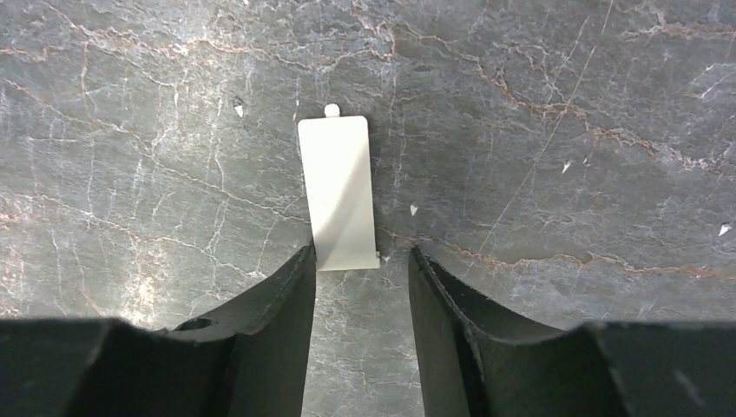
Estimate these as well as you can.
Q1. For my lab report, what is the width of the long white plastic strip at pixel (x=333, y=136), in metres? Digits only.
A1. 0.024

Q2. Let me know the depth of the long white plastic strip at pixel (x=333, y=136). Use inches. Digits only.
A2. 5.2

